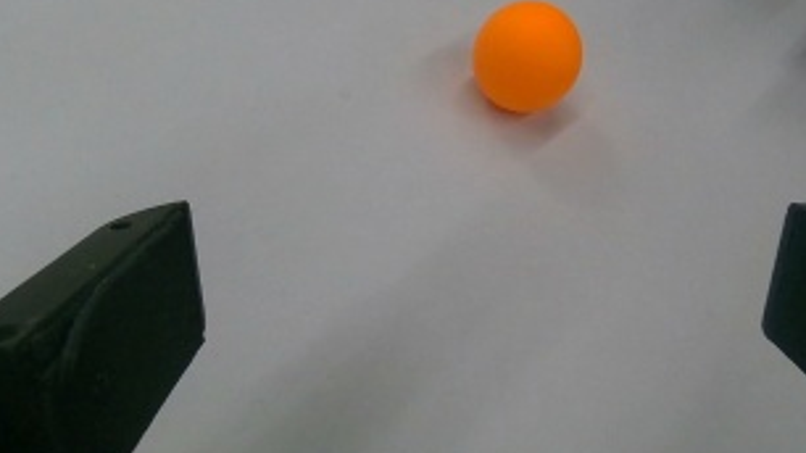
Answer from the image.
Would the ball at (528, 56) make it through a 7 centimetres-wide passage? Yes
